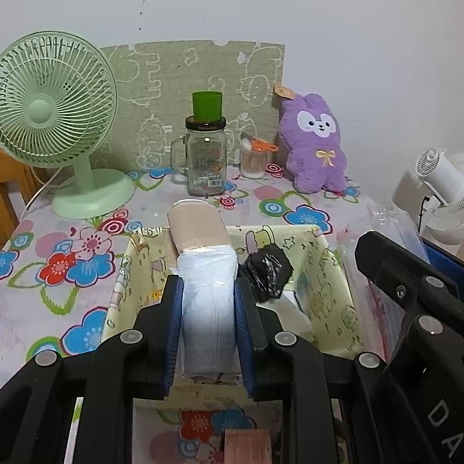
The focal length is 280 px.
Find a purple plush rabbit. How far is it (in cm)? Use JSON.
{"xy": [316, 144], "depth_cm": 50.7}
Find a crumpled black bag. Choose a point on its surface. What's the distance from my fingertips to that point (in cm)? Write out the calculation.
Where the fingertips would meet: at (204, 284), depth ≈ 13.1 cm
Crumpled black bag: at (266, 269), depth ≈ 26.0 cm
Ahead = object depth − fingertip depth = 26.0 − 13.1 = 12.9 cm
Right of the fingertips ≈ 5.9 cm
Down from the fingertips ≈ 2.0 cm
Total distance = √(ahead² + right² + down²) = √(12.9² + 5.9² + 2.0²) = 14.3 cm
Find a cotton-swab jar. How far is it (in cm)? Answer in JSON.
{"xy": [253, 159], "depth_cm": 55.8}
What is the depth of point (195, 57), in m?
0.51
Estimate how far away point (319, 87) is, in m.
0.56
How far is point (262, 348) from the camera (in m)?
0.07
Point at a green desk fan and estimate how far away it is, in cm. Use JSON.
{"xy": [51, 116], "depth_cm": 32.5}
